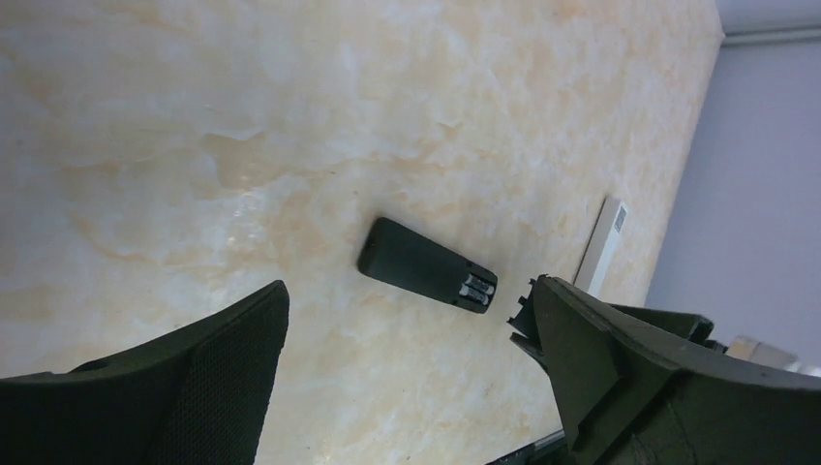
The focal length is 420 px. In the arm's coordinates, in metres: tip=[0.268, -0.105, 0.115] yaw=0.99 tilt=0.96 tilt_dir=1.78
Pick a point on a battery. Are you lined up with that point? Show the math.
Battery: at (474, 281)
Going straight down, the gripper lands at: (278, 234)
Offset right in the picture: about 0.158 m
Offset up in the picture: about -0.065 m
Picture right, in the arm's axes = (cos(yaw), sin(yaw)) = (cos(0.99), sin(0.99)) = (0.549, 0.836)
Picture up, in the arm's axes = (-sin(yaw), cos(yaw)) = (-0.836, 0.549)
Move = offset right * picture right + offset up * picture up = 0.158 * (0.549, 0.836) + (-0.065) * (-0.836, 0.549) = (0.141, 0.096) m
Target = tip + move = (0.268, -0.105) + (0.141, 0.096) = (0.409, -0.009) m
Length of the move = sqrt(0.141^2 + 0.096^2) = 0.171 m
Lined up (within 0.02 m)? 0.171 >= 0.02, so no
